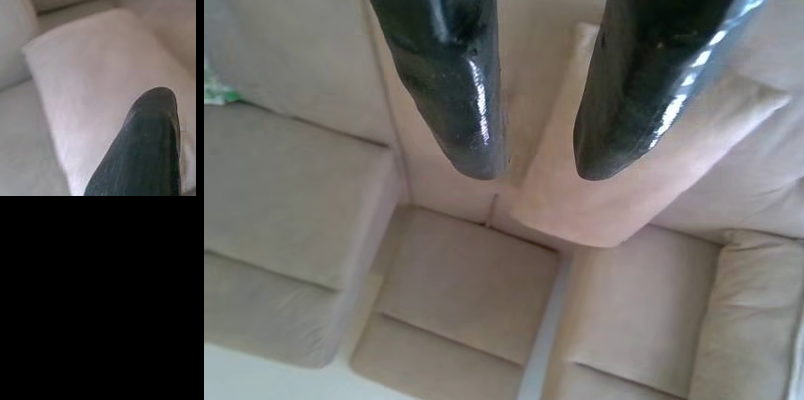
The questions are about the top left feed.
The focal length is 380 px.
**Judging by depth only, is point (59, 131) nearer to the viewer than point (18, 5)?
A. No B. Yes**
B.

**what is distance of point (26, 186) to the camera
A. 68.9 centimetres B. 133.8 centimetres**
A.

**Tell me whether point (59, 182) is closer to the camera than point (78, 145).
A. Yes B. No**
B.

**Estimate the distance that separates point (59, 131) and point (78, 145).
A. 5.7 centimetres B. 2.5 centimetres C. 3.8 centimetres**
A.

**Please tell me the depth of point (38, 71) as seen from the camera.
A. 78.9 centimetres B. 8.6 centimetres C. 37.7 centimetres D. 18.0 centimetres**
A.

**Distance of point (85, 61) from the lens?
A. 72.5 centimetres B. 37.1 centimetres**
A.

